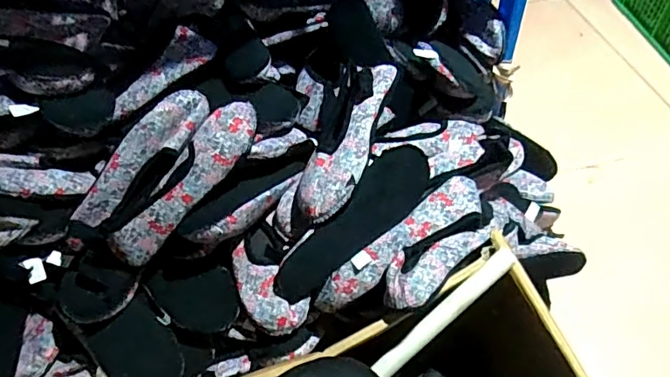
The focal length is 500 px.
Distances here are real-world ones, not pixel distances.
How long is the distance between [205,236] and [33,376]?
31.2cm

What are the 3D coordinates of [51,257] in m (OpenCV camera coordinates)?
(-0.387, 0.094, 0.687)

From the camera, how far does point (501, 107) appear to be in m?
0.978

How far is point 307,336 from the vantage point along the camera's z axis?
67.8 centimetres

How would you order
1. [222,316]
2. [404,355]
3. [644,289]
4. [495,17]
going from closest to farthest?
1. [404,355]
2. [222,316]
3. [495,17]
4. [644,289]

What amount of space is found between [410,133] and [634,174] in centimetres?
59.3

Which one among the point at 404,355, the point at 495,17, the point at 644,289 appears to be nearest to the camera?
the point at 404,355

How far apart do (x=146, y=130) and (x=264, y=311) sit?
0.279 metres

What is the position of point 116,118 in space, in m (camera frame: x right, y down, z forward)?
(-0.311, -0.100, 0.715)

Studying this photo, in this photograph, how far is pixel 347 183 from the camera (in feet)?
2.109

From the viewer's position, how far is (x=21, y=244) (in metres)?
0.658

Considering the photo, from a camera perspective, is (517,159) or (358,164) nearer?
(358,164)

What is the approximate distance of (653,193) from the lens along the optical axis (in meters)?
1.050

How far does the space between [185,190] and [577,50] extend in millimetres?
1265

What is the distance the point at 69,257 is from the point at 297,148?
13.73 inches

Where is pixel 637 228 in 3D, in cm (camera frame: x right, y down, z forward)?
(63.4, 8.3, 105.3)

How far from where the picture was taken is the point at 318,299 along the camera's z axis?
2.134 ft

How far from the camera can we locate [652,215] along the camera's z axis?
1.041 metres

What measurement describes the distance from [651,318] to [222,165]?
89.9cm

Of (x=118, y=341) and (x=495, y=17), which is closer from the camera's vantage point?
(x=118, y=341)

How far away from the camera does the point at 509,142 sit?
28.51 inches

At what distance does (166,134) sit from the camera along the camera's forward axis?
2.166ft
